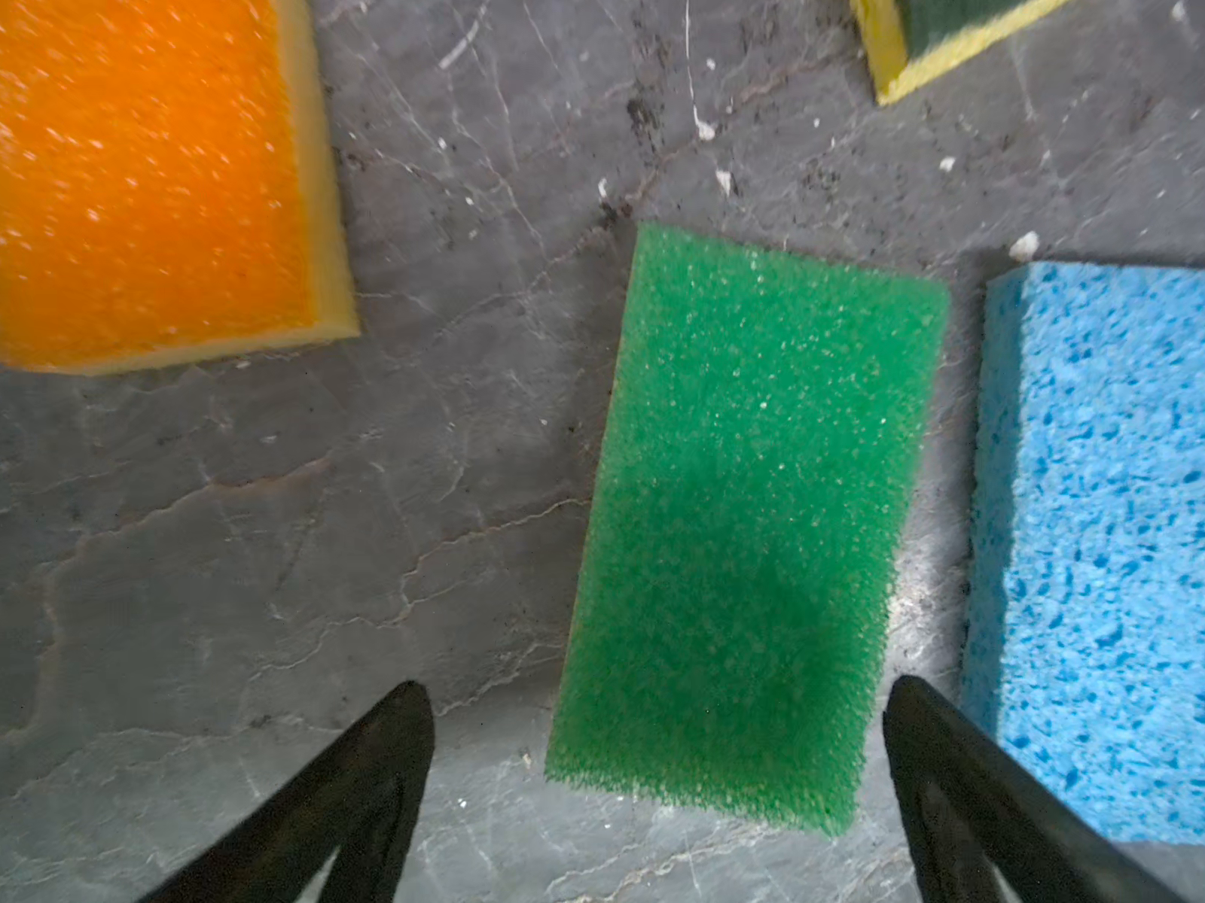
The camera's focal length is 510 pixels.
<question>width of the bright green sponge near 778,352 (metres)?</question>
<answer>About 0.06m.</answer>
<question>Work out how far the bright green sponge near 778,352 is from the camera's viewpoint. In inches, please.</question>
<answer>About 4in.</answer>
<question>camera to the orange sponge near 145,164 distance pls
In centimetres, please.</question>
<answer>About 10cm.</answer>
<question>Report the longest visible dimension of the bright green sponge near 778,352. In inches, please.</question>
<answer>About 4in.</answer>
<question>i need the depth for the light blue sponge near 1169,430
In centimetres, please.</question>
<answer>About 11cm.</answer>
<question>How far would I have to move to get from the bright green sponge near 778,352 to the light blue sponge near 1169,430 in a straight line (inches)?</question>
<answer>About 3in.</answer>
